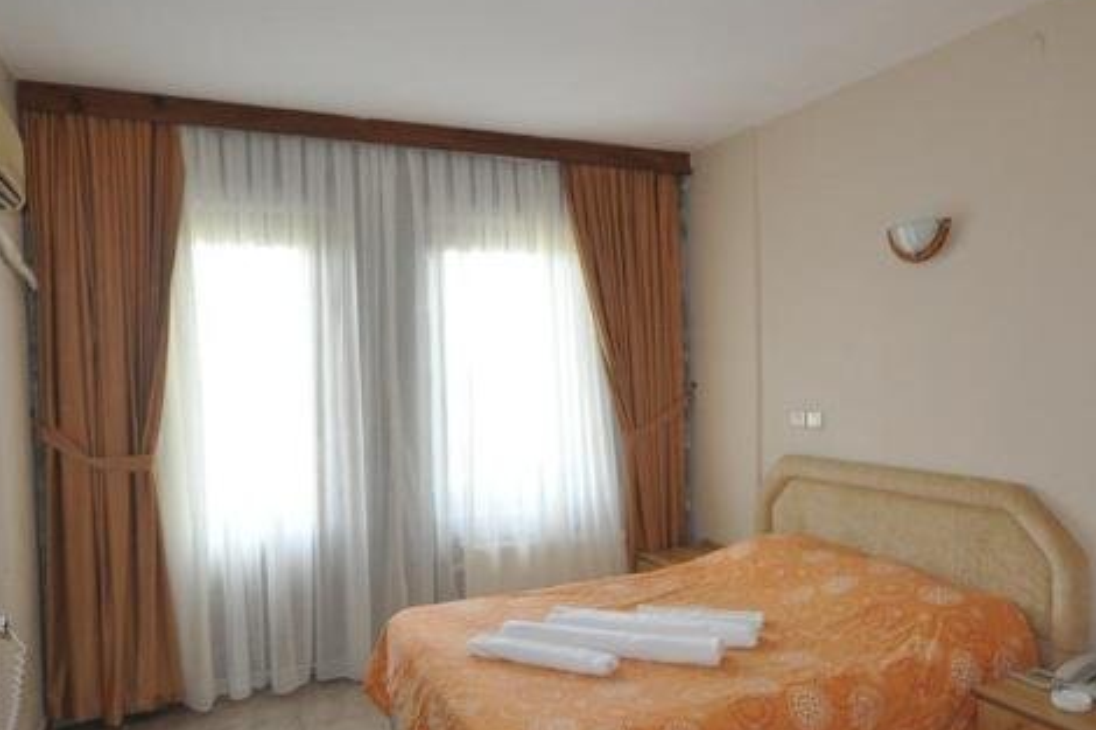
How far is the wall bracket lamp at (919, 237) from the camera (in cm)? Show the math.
Opposite edges: (886, 244), (952, 232)
Real size ~ 27.5 cm
Apparent size = sqrt((952 - 886)**2 + (244 - 232)**2) = 67 px
Focal length ~ 780 px
Distance = focal length * real size / apparent size = 780 * 27.5 / 67 = 320.1 cm
